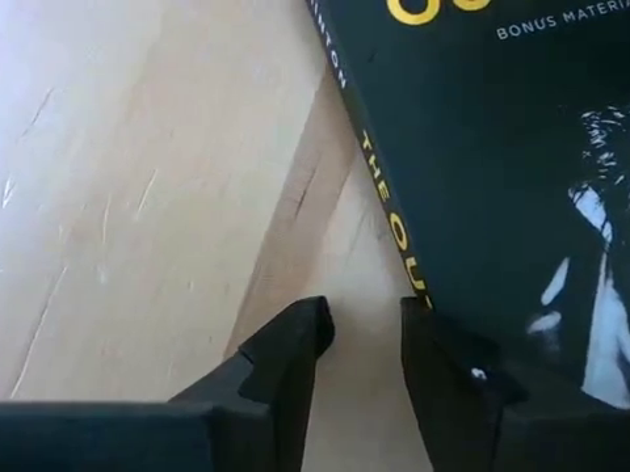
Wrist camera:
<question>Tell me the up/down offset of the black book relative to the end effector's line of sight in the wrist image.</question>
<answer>5.0 cm up</answer>
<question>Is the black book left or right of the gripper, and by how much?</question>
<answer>4.1 cm to the right</answer>
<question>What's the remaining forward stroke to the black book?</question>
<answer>0.5 cm</answer>
